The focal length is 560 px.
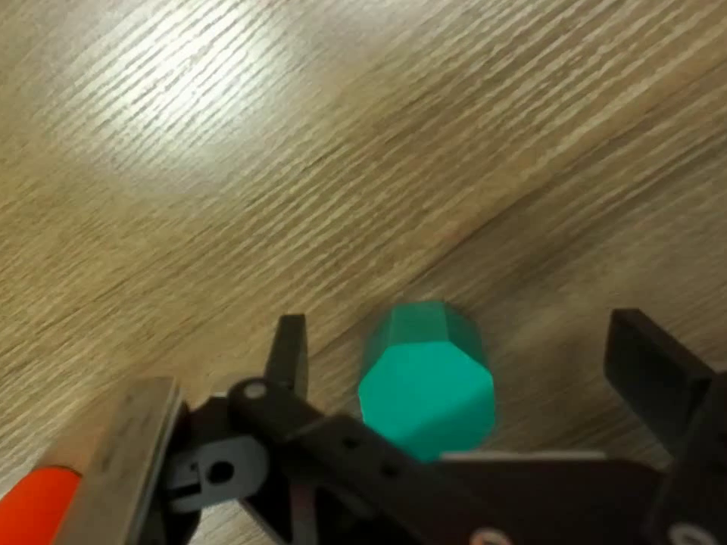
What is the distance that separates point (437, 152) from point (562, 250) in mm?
54

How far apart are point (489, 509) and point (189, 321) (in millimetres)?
157

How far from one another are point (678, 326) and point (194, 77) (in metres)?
0.185

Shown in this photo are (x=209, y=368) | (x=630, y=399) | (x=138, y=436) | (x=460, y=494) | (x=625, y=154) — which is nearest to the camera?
(x=460, y=494)

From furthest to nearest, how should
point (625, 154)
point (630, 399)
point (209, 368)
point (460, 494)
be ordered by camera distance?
1. point (209, 368)
2. point (625, 154)
3. point (630, 399)
4. point (460, 494)

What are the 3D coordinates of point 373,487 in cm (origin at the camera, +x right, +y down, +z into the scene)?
(0.1, 3.1, 8.1)

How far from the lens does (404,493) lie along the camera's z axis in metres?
0.079

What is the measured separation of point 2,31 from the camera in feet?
0.619

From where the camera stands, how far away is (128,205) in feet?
0.653

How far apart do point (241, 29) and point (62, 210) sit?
9.2cm

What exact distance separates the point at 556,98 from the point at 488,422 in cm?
10.4

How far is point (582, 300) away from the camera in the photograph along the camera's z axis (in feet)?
0.630

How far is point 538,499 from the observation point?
3.41 inches

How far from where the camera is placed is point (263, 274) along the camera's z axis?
201 millimetres

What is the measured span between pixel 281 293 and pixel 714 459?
0.144 meters

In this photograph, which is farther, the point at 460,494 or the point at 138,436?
the point at 138,436

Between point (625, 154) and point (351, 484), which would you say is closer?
point (351, 484)

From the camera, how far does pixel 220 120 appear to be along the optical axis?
189mm

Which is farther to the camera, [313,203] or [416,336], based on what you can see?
[313,203]

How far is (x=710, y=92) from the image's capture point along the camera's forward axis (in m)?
0.172

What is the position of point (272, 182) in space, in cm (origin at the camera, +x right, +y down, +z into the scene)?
(-3.2, -3.1, 19.2)

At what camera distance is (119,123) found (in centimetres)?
19.2

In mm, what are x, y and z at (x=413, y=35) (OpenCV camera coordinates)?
(16, -75, 177)
